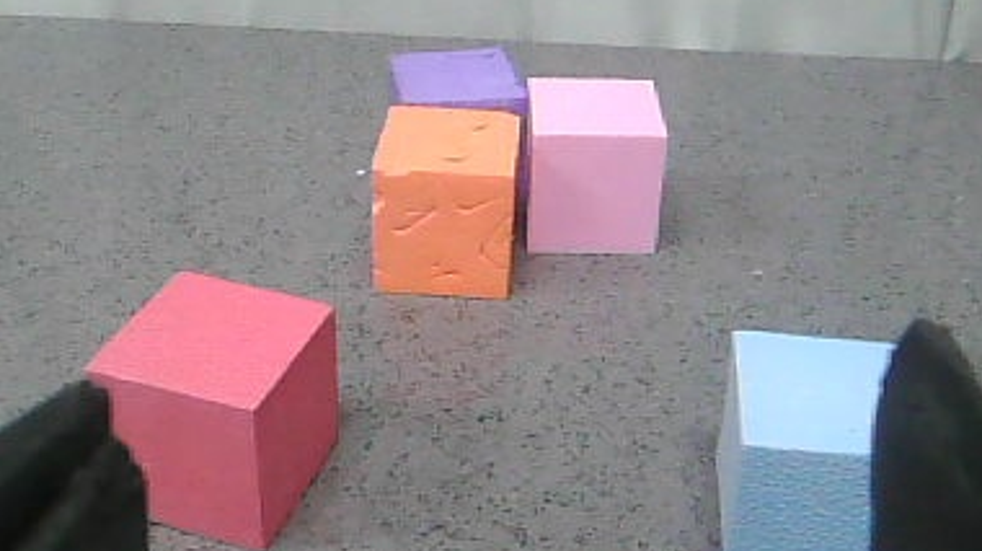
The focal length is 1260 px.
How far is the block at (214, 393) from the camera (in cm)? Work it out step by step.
Physical span: about 8.3 cm
Edges: (183, 529), (240, 284)
Span in the image = sqrt((240 - 183)^2 + (529 - 284)^2) = 252 px
Distance from the camera = focal length * physical span / span in the image = 1260 * 8.3 / 252 = 41.5 cm
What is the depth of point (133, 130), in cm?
68.1
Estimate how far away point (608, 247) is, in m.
0.59
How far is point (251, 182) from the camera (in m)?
0.64
